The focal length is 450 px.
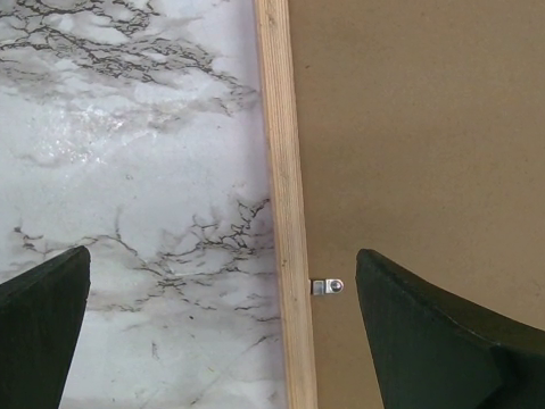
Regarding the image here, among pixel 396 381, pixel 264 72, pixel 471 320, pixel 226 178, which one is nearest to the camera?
pixel 471 320

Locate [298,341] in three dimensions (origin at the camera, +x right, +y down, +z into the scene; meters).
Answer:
(0.013, 0.069, 0.226)

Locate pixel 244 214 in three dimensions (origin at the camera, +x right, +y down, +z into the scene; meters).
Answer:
(-0.015, 0.005, 0.235)

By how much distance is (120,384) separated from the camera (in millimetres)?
242

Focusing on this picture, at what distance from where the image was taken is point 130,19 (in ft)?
0.712

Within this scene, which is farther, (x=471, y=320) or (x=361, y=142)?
(x=361, y=142)

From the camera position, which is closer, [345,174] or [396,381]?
[396,381]

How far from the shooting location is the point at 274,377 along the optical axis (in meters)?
0.249

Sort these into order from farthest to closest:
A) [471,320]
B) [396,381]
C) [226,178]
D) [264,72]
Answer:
[226,178], [264,72], [396,381], [471,320]

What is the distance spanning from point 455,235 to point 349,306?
65mm

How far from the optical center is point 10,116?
0.715ft

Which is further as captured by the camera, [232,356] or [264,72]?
[232,356]

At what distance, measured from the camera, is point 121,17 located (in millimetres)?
216

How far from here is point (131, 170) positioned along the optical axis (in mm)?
227

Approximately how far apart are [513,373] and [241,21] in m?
0.200

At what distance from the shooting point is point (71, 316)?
12.9 centimetres

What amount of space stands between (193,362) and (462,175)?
0.568 feet

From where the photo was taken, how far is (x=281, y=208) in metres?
0.217

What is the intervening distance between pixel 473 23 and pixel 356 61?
0.060 metres

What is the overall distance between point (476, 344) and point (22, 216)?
22.3cm

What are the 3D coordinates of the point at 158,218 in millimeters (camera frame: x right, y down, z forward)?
(-60, 7, 231)

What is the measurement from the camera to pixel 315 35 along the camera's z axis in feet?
0.712

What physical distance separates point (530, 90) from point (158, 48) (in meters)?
0.187
